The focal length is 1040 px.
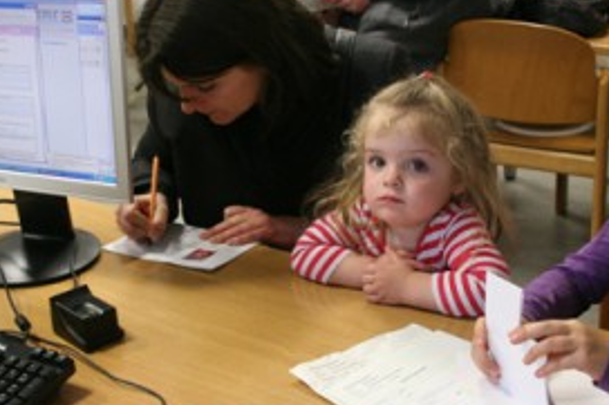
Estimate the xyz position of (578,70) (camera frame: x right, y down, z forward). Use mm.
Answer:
(795, -385, 3030)

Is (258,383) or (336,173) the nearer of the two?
(258,383)

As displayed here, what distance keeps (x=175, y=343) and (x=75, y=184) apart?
13.1 inches

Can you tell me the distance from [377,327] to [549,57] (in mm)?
1779

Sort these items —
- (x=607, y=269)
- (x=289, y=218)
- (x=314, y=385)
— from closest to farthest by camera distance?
(x=314, y=385), (x=607, y=269), (x=289, y=218)

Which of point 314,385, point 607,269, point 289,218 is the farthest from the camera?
point 289,218

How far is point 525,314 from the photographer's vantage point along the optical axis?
5.02 ft

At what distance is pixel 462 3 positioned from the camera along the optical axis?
318cm

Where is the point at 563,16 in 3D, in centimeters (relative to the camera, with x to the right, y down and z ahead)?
(81, -58, 325)

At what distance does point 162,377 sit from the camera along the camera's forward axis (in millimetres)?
1361

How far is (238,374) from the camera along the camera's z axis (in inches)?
53.6

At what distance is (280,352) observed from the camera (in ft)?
4.63

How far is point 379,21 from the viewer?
10.7ft

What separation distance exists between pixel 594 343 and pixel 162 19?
2.87ft

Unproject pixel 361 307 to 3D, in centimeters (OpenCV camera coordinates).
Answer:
(8, 15, 153)

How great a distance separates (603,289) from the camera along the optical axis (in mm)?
1560

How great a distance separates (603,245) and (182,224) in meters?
0.73

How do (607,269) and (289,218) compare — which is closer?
(607,269)

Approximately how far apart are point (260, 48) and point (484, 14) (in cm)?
168

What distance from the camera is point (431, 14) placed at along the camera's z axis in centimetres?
318

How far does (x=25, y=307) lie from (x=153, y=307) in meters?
0.20

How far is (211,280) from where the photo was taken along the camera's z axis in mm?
1639
